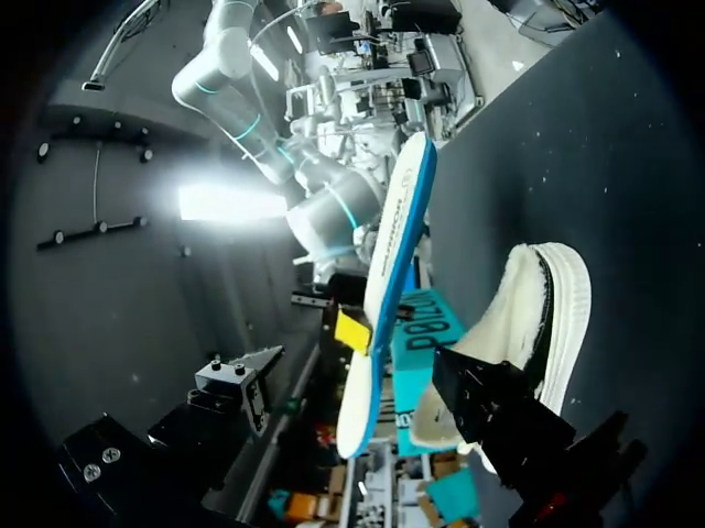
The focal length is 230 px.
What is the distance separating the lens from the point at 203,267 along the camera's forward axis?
7.651ft

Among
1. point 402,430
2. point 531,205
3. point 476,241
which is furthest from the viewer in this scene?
point 402,430

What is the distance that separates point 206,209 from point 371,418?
2039 millimetres

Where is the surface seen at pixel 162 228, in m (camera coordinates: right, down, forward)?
(-1.977, -0.424, 1.689)

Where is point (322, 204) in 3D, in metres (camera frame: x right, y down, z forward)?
(-0.063, -0.113, 0.381)

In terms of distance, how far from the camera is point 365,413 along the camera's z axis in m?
0.13

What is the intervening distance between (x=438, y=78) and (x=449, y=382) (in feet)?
6.70

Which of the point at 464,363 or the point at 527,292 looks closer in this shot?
the point at 464,363

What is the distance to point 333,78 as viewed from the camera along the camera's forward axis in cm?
137.2

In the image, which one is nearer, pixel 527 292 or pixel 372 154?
pixel 527 292

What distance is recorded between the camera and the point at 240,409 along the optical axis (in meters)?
0.06

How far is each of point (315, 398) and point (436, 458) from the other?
8.294 feet

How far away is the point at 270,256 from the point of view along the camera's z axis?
390.4cm

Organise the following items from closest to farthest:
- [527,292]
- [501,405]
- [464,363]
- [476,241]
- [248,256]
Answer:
1. [501,405]
2. [464,363]
3. [527,292]
4. [476,241]
5. [248,256]

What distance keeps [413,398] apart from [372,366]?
0.32 m

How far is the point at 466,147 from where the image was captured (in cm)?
31.2

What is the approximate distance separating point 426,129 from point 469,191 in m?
2.86

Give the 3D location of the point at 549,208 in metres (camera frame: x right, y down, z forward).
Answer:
(0.169, -0.055, 0.151)

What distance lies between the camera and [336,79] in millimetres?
1497

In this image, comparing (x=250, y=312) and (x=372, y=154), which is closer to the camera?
(x=250, y=312)

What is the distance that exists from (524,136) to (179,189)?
2.00 meters

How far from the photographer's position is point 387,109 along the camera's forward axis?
10.208 feet

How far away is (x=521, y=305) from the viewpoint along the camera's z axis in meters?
0.16
